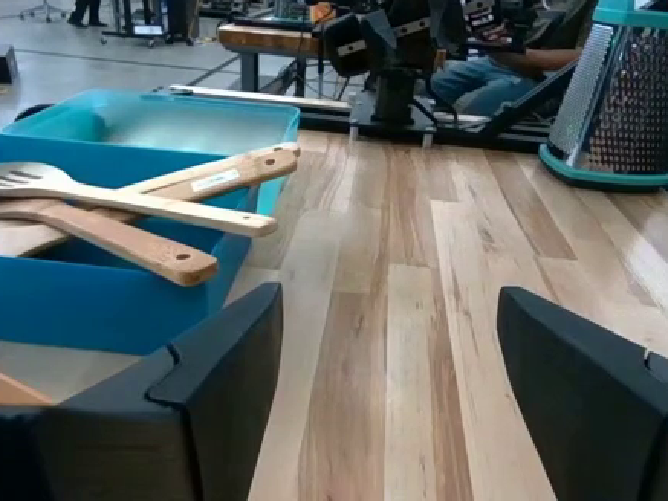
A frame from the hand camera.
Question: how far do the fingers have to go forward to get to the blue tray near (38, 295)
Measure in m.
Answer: That'd be 0.167 meters.

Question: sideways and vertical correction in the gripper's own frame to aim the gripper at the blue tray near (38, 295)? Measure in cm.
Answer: Move the gripper 19.7 centimeters left and 8.2 centimeters down.

